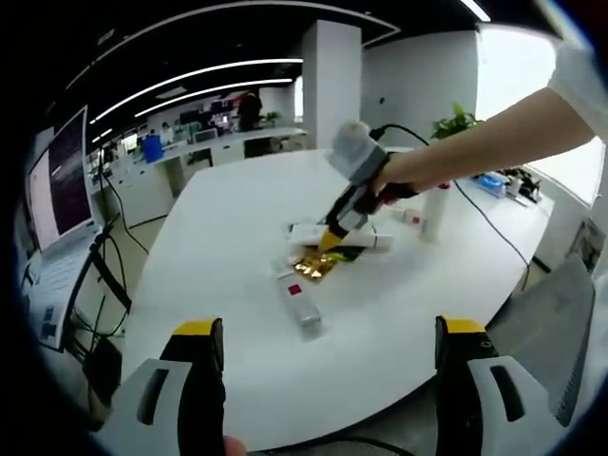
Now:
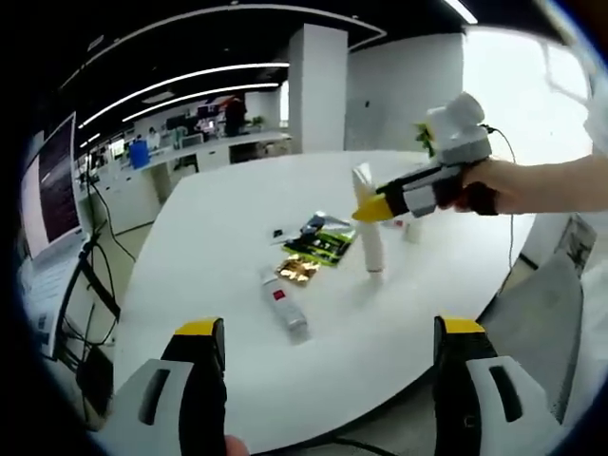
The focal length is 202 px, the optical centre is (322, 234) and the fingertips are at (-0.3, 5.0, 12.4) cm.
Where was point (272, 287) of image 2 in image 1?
[287, 282]
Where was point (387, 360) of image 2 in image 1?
[398, 359]
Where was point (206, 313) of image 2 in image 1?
[215, 309]
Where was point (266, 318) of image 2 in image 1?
[279, 314]
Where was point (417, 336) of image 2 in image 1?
[428, 335]
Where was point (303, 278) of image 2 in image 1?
[317, 274]
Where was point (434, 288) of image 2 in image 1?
[449, 288]
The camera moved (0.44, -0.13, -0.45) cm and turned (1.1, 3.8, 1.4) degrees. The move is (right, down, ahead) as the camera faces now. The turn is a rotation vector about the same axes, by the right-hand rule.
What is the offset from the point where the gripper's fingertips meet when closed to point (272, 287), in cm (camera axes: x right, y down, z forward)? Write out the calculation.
In image 1: (287, 282)
Lens distortion: small
Corrected for the turn = (287, 282) rotated by (-1.1, -3.8, -1.4) degrees = (274, 288)
Disparity in x = 274 - 272 = 2 px, too small to triangulate
Estimated depth ≈ 26.3 cm
Right of the camera ≈ -7.0 cm
Down from the camera ≈ 7.3 cm
Offset = (right, down, depth) - fingertips = (-7.0, 7.3, 26.3) - (-0.3, 5.0, 12.4) = (-6.7, 2.3, 13.9) cm
Between the fingers? no
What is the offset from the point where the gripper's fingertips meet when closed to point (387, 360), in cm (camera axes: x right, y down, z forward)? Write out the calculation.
In image 1: (398, 359)
Lens distortion: too large to triangulate
Estimated depth ≈ 19.8 cm
Right of the camera ≈ 7.7 cm
Down from the camera ≈ 15.2 cm
Offset = (right, down, depth) - fingertips = (7.7, 15.2, 19.8) - (-0.3, 5.0, 12.4) = (8.0, 10.2, 7.4) cm
Between the fingers? no
